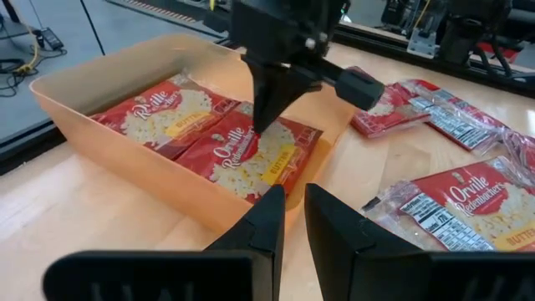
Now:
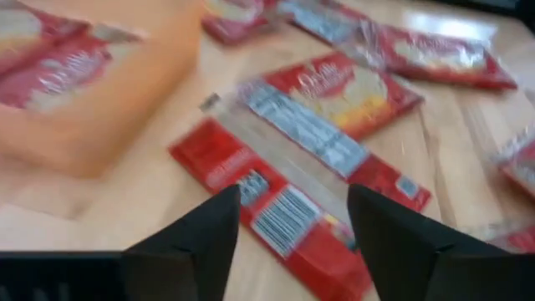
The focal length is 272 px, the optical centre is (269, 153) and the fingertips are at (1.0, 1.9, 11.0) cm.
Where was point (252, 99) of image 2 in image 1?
[413, 210]
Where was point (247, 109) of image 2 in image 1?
[411, 219]
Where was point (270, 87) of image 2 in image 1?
[426, 197]
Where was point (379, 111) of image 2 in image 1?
out of view
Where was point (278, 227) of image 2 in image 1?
out of view
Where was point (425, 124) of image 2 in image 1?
out of view
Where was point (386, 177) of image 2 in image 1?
out of view
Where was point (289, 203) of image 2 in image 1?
out of view
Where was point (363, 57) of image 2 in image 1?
[512, 173]
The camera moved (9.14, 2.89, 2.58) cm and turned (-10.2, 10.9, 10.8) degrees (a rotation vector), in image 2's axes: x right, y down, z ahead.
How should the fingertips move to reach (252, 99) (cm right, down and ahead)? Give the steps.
Same point in image 1: (413, 210)
Lens distortion: small
Without the rotation = (413, 210) rotated by (10.2, -10.9, -10.8) degrees = (354, 138)
Parallax in x = 354 - 252 = 102 px
Pixels from centre = 354 - 269 = 85 px
Depth = (focal length · move right - pixels from centre · move ahead) / parallax = (272 · 9.14 - 85 · 2.58) / 102 = (2486.08 - 219.3) / 102 = 2266.78 / 102 = 22.2 cm
Right of the camera = (x - centre x) · depth / focal length = (252 - 269) · 22.2 / 272 = -1.4 cm
Down from the camera = (y - centre y) · depth / focal length = (99 - 153) · 22.2 / 272 = -4.4 cm
From the fingertips = (right, down, depth) - fingertips = (-1.4, -4.4, 22.2) - (1.0, 1.9, 11.0) = (-2.4, -6.3, 11.2) cm
Would the fingertips close on that exact spot? no
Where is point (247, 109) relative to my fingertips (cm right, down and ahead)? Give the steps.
Same point in image 1: (411, 219)
Lens distortion: small
Without the rotation = (411, 219) rotated by (10.2, -10.9, -10.8) degrees = (353, 146)
Parallax in x = 353 - 247 = 106 px
Pixels from centre = 353 - 269 = 84 px
Depth = (focal length · move right - pixels from centre · move ahead) / parallax = (272 · 9.14 - 84 · 2.58) / 106 = (2486.08 - 216.72) / 106 = 2269.36 / 106 = 21.4 cm
Right of the camera = (x - centre x) · depth / focal length = (247 - 269) · 21.4 / 272 = -1.7 cm
Down from the camera = (y - centre y) · depth / focal length = (109 - 153) · 21.4 / 272 = -3.5 cm
From the fingertips = (right, down, depth) - fingertips = (-1.7, -3.5, 21.4) - (1.0, 1.9, 11.0) = (-2.7, -5.4, 10.4) cm
Would the fingertips close on that exact spot? no
